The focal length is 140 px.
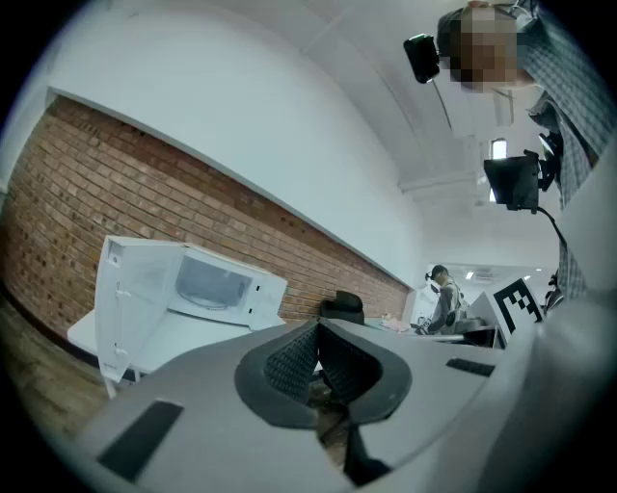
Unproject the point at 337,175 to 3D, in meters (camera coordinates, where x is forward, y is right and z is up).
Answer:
(1.141, 0.208, 0.582)

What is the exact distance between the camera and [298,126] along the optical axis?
2.917 ft

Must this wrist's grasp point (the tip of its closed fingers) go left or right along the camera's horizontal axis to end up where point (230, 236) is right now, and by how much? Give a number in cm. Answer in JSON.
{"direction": "left", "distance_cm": 50.5}

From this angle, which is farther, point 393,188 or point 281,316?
point 393,188

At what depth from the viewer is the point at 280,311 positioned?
1047 mm

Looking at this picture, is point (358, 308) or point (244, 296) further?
point (358, 308)

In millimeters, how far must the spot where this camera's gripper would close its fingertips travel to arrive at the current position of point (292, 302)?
1093

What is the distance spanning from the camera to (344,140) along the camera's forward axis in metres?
1.191

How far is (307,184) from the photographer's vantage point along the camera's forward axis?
97.0 centimetres

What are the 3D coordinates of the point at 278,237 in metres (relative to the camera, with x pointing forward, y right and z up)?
(1.016, -0.246, 0.056)

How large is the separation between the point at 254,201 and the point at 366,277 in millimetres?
1526

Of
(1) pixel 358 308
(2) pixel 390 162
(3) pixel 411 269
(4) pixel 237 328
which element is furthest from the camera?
(3) pixel 411 269

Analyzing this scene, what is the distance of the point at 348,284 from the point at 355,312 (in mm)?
308

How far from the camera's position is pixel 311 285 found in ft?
4.007

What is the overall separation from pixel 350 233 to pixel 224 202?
1009 mm

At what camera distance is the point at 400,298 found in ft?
8.687

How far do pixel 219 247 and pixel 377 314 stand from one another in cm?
227.8

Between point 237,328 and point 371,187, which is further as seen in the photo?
point 371,187

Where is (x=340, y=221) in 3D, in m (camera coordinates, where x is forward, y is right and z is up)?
(1.189, 0.231, 0.194)

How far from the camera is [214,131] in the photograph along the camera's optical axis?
1.919 ft

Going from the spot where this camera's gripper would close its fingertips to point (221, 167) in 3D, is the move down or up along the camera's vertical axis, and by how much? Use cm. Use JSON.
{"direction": "up", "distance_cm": 47.9}

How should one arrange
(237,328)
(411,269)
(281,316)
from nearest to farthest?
(237,328)
(281,316)
(411,269)

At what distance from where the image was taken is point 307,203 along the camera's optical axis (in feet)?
3.223

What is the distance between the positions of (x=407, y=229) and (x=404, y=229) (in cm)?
16.2

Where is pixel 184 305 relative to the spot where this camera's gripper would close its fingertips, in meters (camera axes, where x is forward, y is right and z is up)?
(0.344, -0.528, -0.193)

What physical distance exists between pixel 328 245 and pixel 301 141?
2.875ft

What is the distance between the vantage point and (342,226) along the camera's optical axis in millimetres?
1207
